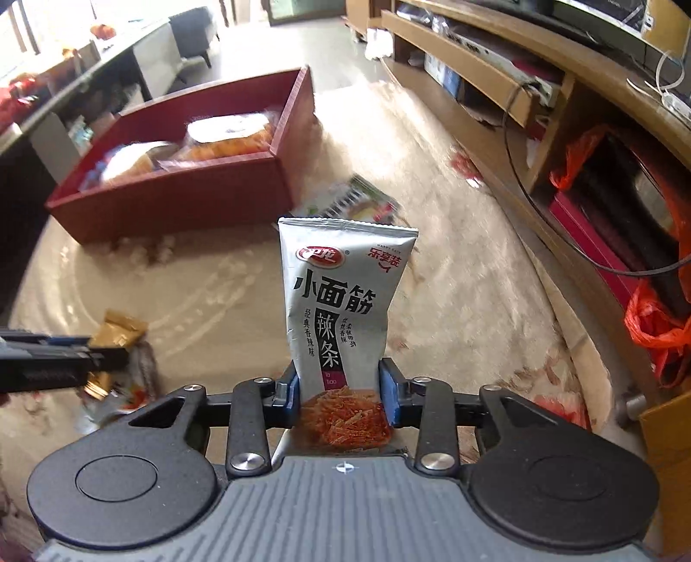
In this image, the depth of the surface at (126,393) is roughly 0.185 meters.
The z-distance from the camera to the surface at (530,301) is 0.206 meters.
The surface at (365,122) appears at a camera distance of 0.324 meters.
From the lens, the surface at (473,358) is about 0.192 meters away.
